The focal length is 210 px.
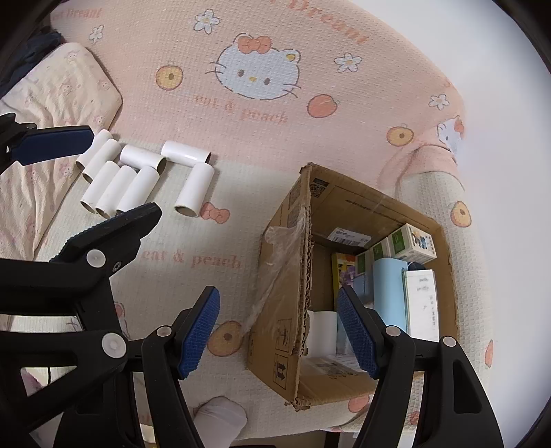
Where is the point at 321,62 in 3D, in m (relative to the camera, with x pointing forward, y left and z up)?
(0.314, -0.090, 0.333)

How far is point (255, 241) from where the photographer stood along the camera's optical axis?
1.210 ft

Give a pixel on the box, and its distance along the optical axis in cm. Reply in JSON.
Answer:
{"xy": [286, 345], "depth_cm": 15.3}

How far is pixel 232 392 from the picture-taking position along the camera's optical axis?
245 mm

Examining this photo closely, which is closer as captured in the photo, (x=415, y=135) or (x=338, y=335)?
(x=338, y=335)

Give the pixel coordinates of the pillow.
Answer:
(62,86)

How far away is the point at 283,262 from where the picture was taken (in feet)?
0.675

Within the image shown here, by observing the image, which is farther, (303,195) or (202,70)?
(202,70)

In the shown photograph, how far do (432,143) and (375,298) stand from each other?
36.4 cm

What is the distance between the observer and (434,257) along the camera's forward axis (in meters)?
0.278

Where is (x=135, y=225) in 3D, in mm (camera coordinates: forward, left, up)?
(77, 61, 2)

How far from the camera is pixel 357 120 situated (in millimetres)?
409

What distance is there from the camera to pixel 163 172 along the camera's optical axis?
14.10 inches

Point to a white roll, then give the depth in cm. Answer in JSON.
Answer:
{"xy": [321, 331], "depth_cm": 28.4}

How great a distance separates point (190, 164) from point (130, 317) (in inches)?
11.32

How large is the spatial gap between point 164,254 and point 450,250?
1.569 feet

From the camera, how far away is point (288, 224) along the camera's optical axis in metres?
0.213

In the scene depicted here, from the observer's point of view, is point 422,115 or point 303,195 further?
point 422,115

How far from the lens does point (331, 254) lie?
380 millimetres

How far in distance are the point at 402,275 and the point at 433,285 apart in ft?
0.226
